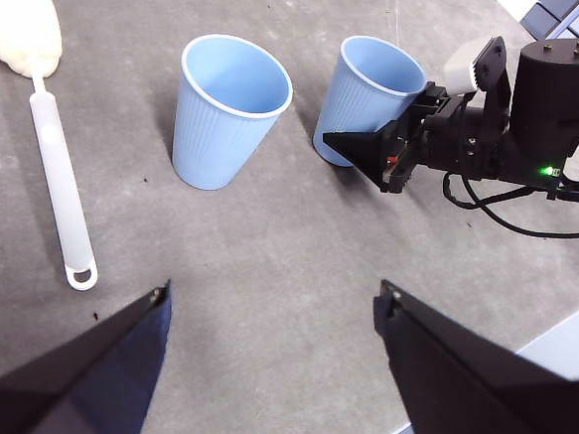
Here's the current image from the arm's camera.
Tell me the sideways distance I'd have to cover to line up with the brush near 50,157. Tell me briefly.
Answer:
I'd say 16.4 centimetres to the left.
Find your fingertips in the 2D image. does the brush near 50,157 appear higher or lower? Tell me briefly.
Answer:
In the 2D image, the brush near 50,157 appears higher than the fingertips.
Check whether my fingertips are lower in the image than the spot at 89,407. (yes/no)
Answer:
No.
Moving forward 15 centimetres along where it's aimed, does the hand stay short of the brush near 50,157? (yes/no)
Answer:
yes
